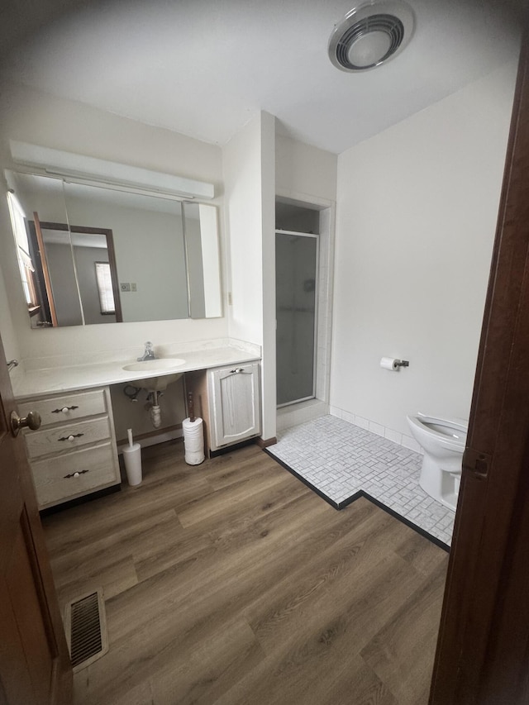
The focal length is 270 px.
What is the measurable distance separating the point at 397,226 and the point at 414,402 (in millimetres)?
1408

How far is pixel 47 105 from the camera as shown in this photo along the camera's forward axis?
1.71m

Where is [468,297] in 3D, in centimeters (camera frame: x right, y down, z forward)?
(137, -37, 183)

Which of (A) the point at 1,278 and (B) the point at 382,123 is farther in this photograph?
(B) the point at 382,123

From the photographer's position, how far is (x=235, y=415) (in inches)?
87.0

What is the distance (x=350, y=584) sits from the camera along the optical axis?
1234 millimetres

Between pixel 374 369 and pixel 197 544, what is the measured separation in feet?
6.28

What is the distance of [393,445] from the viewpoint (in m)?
2.36

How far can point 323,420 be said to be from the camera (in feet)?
9.42

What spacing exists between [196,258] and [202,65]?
118 cm

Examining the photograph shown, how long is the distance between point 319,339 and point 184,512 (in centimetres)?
200

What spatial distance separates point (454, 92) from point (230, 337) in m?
2.33

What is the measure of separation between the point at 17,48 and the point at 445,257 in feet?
8.90

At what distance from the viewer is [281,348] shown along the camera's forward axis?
317cm

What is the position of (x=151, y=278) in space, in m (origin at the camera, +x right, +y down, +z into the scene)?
(-0.91, -0.59, 2.21)

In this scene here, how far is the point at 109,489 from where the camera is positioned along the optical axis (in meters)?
1.81

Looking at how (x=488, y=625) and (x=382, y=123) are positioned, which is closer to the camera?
(x=488, y=625)

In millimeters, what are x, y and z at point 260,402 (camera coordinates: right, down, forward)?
(-32, 427, 2348)

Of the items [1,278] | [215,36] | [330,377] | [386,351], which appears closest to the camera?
[215,36]

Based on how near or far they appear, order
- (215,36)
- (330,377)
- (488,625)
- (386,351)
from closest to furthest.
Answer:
(488,625) → (215,36) → (386,351) → (330,377)

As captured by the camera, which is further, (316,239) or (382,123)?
(316,239)

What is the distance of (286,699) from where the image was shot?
0.90 metres

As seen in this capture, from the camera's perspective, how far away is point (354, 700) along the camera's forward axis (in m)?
0.90
